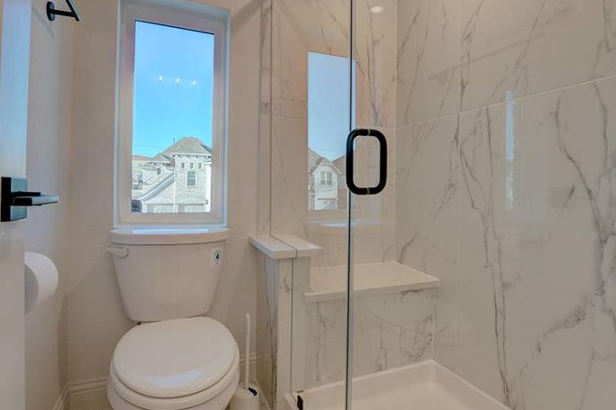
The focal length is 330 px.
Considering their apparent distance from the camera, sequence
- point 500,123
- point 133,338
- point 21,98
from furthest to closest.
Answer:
point 500,123, point 133,338, point 21,98

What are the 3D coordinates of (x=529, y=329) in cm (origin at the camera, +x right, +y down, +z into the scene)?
(83, 46, 129)

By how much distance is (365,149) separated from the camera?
1.41m

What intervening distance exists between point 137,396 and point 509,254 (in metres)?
1.39

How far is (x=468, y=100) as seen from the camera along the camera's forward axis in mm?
1489

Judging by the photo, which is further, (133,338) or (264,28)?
(264,28)

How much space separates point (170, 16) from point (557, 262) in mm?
1990

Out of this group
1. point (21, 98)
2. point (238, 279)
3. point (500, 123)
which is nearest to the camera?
point (21, 98)

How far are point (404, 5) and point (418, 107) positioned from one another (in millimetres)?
570

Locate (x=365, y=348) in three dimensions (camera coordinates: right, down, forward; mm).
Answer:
(243, 604, 1436)

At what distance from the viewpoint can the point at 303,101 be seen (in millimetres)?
1575

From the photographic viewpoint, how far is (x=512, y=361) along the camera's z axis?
52.8 inches

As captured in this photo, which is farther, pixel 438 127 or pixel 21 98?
pixel 438 127

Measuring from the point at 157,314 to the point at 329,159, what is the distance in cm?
97

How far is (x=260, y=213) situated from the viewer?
1.66 m

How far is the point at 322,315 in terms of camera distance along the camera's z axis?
1.39 metres

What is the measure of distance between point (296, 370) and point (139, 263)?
2.61 feet

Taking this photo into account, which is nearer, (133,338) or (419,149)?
(133,338)

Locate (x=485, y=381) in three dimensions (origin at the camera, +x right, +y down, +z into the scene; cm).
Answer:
(74, 73, 144)

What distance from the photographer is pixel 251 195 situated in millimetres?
1641

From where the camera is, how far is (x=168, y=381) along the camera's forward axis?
94cm

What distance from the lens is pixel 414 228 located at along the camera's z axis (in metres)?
1.73

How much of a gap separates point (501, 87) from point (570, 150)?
0.38 m
